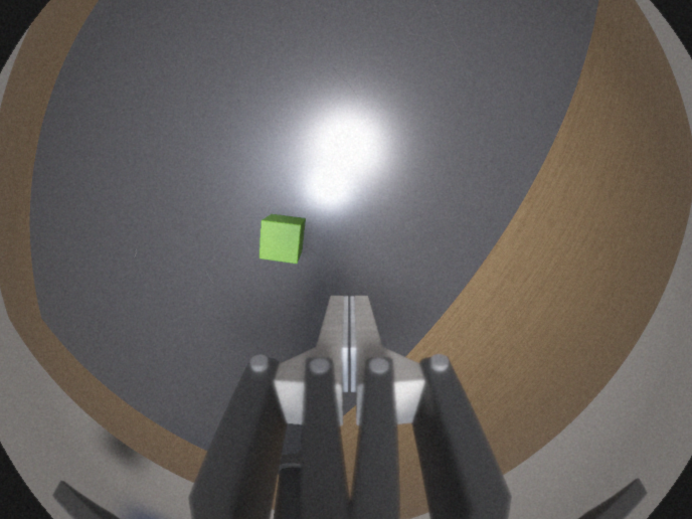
Verify: the point at (552, 379) has smaller depth from the camera than the block near (282, 237).
No.
Verify: the point at (250, 8) has smaller depth from the camera than the point at (523, 246).
Yes.
Verify: the point at (185, 349) has smaller depth from the camera than the point at (427, 202).
No.
how far away is the point at (490, 149) from the camera in this shot
I need it in mm. Tell me briefly.
Somewhere near 157 millimetres.
Depth of the point at (248, 295) from the viewer in mm? Answer in a sentence.
It's 192 millimetres away.
